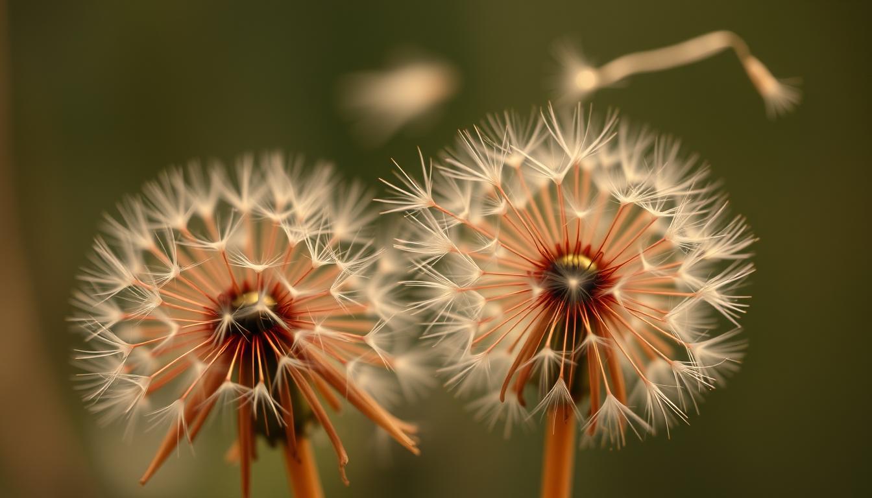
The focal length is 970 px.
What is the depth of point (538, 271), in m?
0.098
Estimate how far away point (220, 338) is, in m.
0.096
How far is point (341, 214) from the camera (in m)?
0.110
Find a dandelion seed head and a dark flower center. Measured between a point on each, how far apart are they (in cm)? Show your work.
Dandelion seed head: at (575, 273), depth ≈ 9.5 cm
Dark flower center: at (571, 278), depth ≈ 9.4 cm
Difference across the image ≈ 0.1 cm
Depth difference = 9.5 − 9.4 = 0.1 cm
Straight-line distance = √(difference across the image² + depth difference²) = √(0.1² + 0.1²) = 0.1 cm
